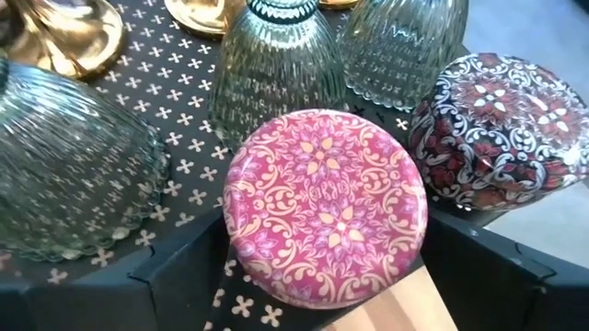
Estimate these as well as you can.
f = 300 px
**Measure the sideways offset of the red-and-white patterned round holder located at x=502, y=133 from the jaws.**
Right 5.7cm.

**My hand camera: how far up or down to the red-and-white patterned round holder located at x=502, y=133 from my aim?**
Up 3.1cm.

